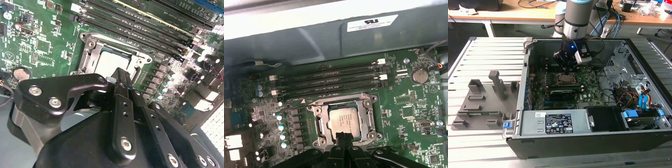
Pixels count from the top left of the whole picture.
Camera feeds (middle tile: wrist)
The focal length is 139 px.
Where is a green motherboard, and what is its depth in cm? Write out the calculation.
Position in the image: (405, 115)
Opposite edges: (247, 117), (443, 107)
Span in the image = √((443 − 247)² + (117 − 107)²) = 196 px
Physical span ≈ 29.5 cm
Distance from the camera = focal length × physical span / span in the image = 139 × 29.5 / 196 = 20.9 cm
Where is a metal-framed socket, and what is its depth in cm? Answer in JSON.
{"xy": [319, 123], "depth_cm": 20.4}
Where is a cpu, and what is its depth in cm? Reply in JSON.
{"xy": [343, 120], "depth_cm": 19.8}
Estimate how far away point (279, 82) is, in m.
0.20
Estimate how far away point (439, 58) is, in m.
0.21
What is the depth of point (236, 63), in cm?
14.9
